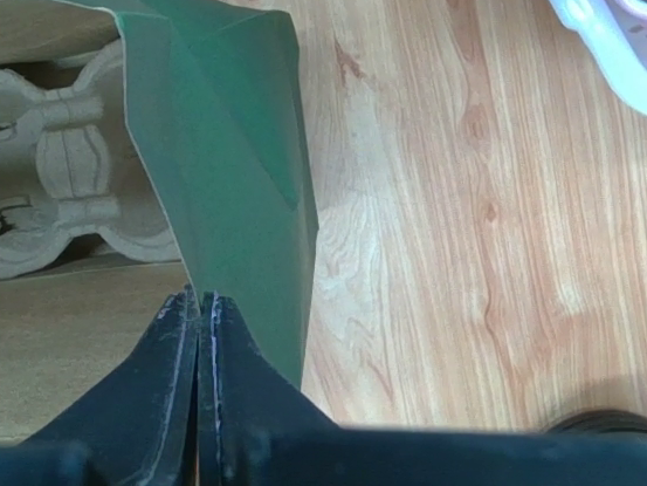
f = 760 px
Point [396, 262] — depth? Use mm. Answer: about 430 mm
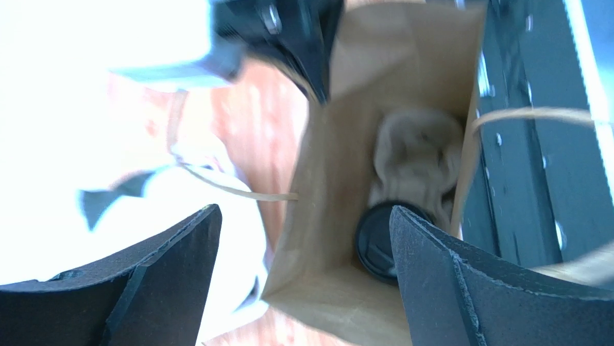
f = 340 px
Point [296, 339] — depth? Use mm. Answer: about 500 mm
